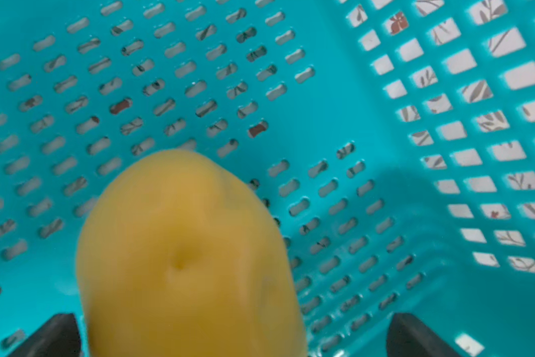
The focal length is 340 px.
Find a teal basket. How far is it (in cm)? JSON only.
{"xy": [434, 31], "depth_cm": 11.4}
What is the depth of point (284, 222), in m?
0.15
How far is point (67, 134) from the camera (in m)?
0.14
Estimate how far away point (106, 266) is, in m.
0.09
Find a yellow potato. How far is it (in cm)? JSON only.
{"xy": [196, 329], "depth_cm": 7.8}
